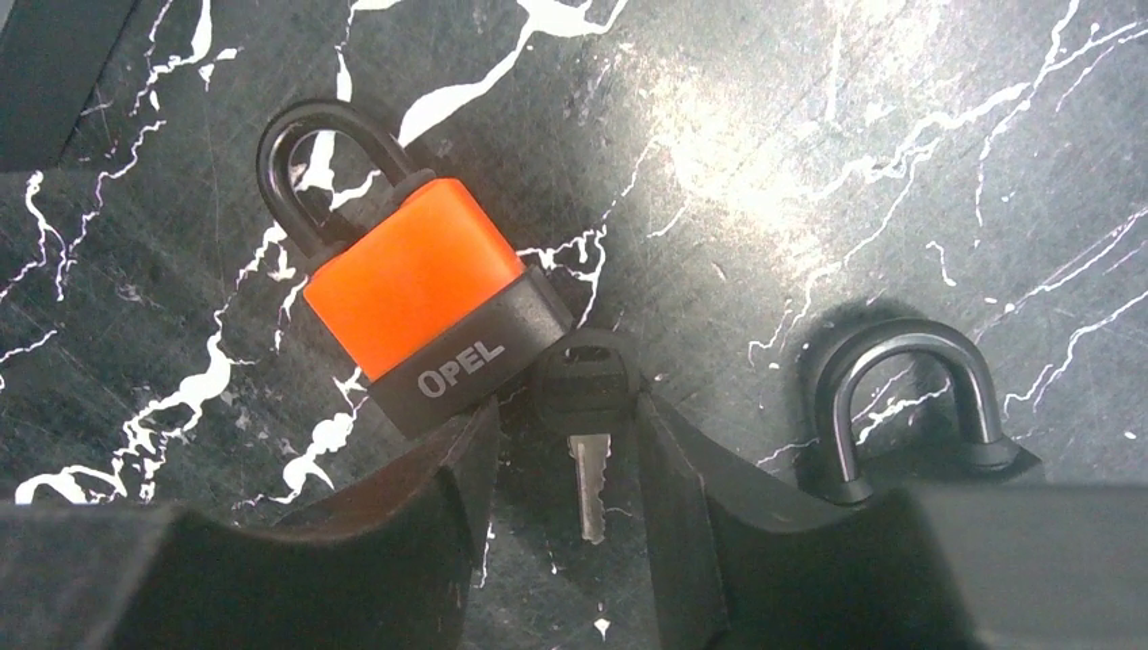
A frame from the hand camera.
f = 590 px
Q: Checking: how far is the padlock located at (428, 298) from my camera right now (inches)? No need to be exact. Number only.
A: 5
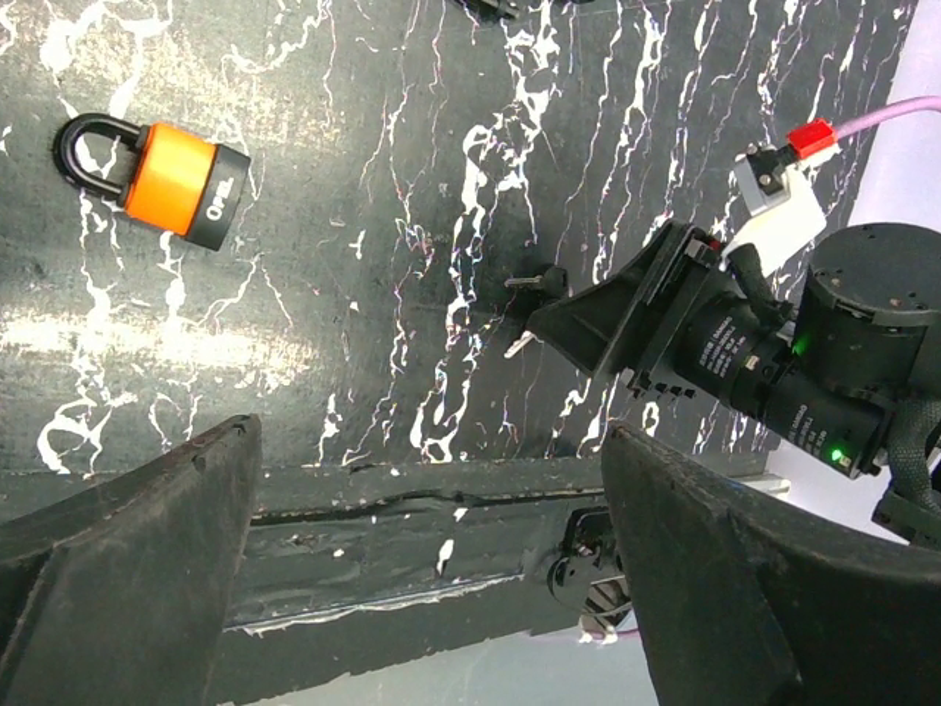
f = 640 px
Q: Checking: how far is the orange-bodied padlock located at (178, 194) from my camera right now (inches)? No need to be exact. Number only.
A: 11
